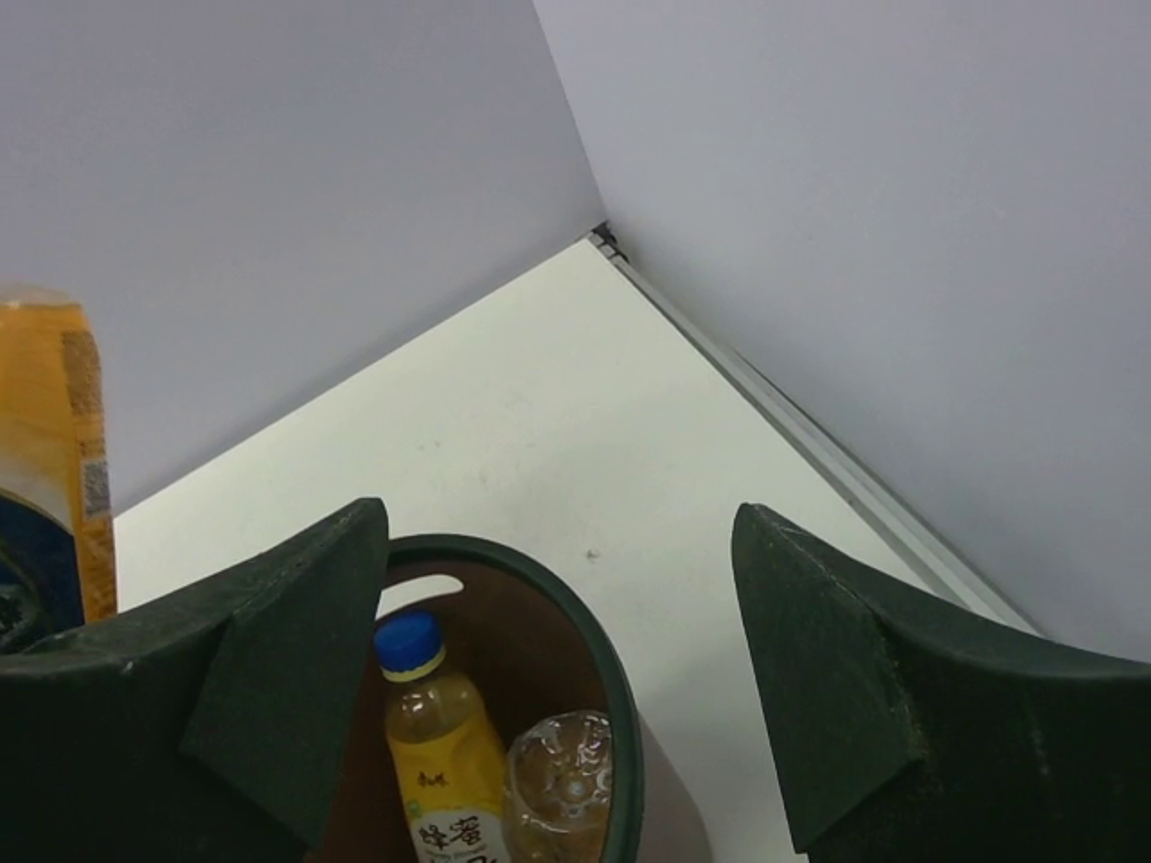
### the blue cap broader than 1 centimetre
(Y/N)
Y

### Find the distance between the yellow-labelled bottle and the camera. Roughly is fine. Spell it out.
Thirty-three centimetres

